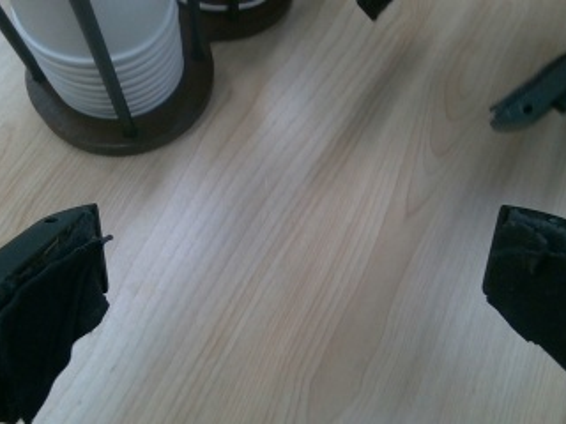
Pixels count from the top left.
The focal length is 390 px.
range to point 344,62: 0.257 meters
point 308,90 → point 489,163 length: 0.120 meters
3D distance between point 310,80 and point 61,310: 0.215 meters
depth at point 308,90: 0.245 meters
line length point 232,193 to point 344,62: 0.120 meters
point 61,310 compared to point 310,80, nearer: point 61,310
